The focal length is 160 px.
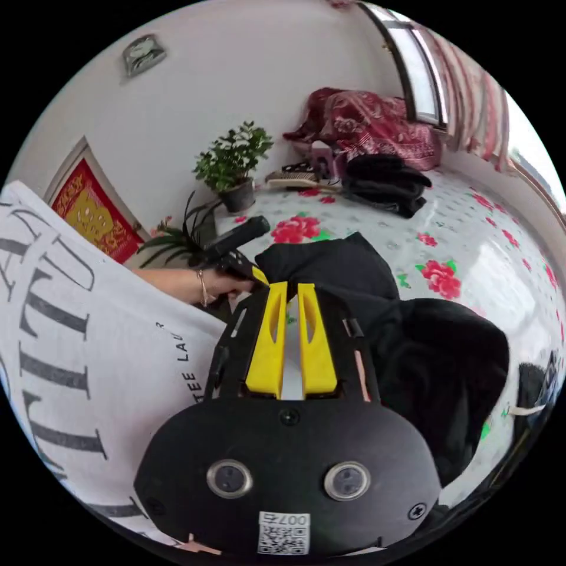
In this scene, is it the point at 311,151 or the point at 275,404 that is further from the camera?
the point at 311,151

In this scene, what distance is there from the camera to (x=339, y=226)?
0.676 meters

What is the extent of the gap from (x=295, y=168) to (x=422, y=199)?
0.946 m

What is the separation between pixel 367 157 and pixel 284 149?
88.0 centimetres

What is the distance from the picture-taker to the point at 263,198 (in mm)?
1072

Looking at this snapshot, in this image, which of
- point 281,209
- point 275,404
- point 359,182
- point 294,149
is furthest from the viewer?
point 294,149

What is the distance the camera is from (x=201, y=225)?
1140mm

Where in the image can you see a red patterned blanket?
[377,124]

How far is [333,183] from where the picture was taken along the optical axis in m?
0.941

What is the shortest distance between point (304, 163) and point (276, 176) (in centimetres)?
32.9

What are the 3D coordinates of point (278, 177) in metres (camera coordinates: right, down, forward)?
(-0.047, -0.805, 1.034)

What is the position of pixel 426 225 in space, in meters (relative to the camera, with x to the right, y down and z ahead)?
(0.661, -0.298, 0.566)

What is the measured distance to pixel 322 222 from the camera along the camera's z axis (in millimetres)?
723

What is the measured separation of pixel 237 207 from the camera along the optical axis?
37.09 inches

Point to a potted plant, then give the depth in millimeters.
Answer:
(233, 164), 741 millimeters

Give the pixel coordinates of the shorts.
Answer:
(413,341)

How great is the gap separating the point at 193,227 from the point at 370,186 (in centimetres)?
122.9

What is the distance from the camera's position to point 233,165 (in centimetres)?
74.4

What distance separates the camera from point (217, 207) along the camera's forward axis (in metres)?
1.144

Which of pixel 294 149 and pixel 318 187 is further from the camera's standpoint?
pixel 294 149
